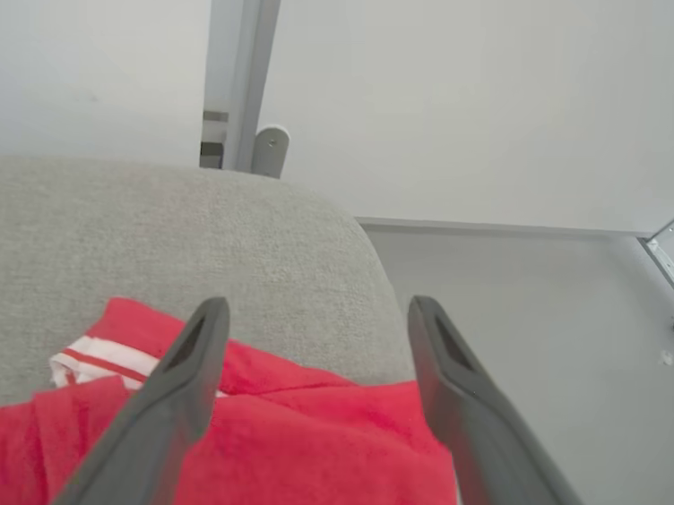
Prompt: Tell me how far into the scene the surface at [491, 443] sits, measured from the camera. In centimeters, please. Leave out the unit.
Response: 7.3

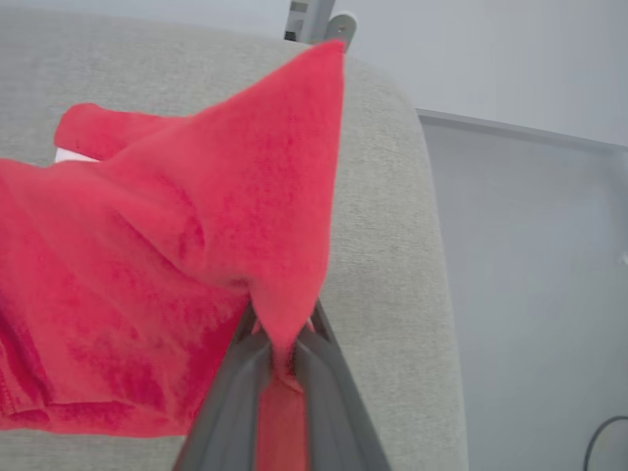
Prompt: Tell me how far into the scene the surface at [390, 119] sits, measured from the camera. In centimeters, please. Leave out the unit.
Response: 35.4

